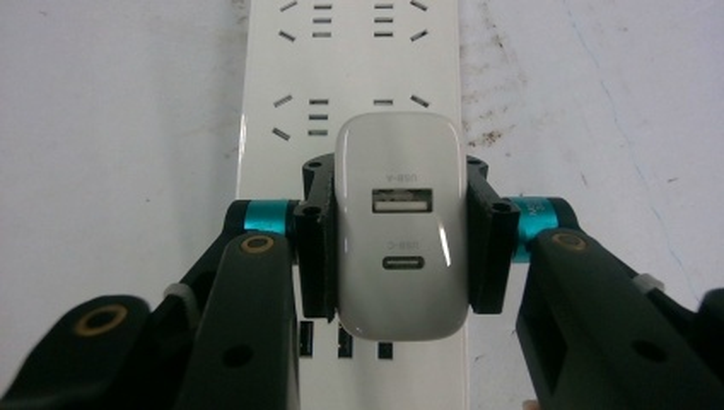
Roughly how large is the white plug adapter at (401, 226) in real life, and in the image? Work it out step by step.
Actual size ≈ 6.0 cm
Endpoints: (399, 113), (403, 340)
Size in the image = sqrt((403 - 399)^2 + (340 - 113)^2) = 227 px
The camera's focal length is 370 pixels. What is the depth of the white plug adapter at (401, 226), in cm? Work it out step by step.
Depth = focal length * actual size / size in the image = 370 * 6.0 / 227 = 9.8 cm
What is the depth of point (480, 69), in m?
0.18
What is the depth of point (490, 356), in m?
0.16
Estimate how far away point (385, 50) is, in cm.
14.8
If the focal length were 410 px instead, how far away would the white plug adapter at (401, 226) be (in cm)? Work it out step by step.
Depth = focal length * actual size / size in the image = 410 * 6.0 / 227 = 10.8 cm
